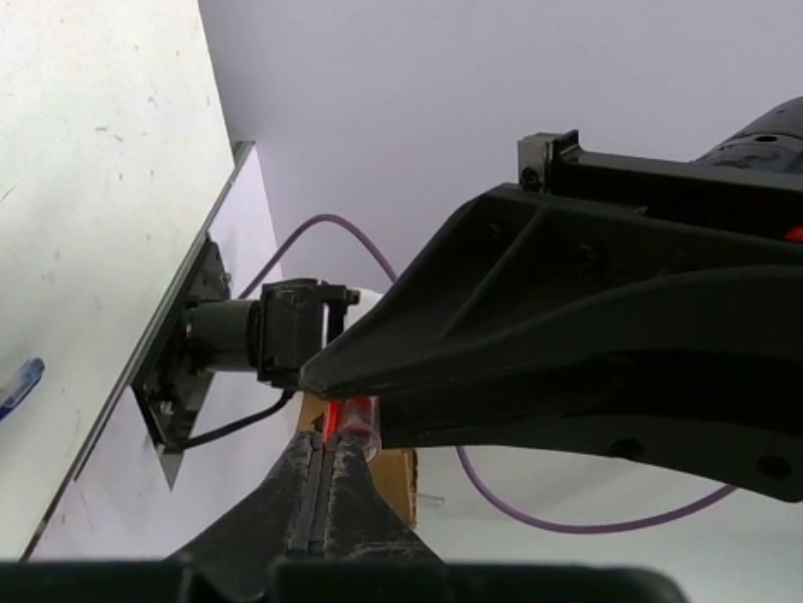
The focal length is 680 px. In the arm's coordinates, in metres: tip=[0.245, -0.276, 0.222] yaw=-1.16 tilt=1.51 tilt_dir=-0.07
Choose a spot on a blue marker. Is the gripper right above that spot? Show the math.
Blue marker: pixel (12, 393)
Spot straight below the gripper: left of the image
Offset right in the image ≈ 0.179 m
Offset up in the image ≈ 0.048 m
Image right, in the arm's axes = (cos(yaw), sin(yaw)) = (cos(-1.16), sin(-1.16)) = (0.399, -0.917)
Image up, in the arm's axes = (-sin(yaw), cos(yaw)) = (0.917, 0.399)
Move = offset right × image right + offset up × image up = 0.179 × (0.399, -0.917) + 0.048 × (0.917, 0.399) = (0.115, -0.145) m
Goal = tip + move = (0.245, -0.276) + (0.115, -0.145) = (0.360, -0.421) m
Length of the move = √(0.115² + (-0.145)²) = 0.185 m
Lined up (within 0.02 m)? 0.185 ≥ 0.02, so no
